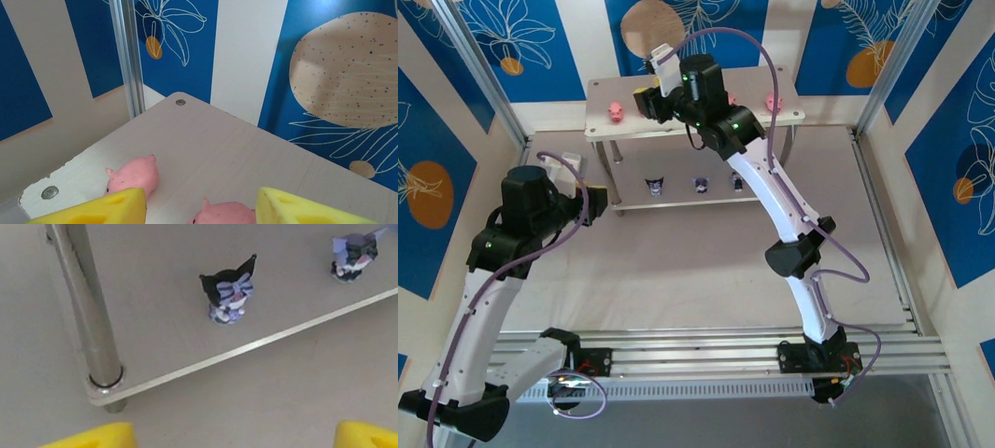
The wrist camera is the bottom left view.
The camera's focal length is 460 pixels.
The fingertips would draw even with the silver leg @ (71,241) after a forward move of 0.14 m.
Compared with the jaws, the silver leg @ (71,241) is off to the left.
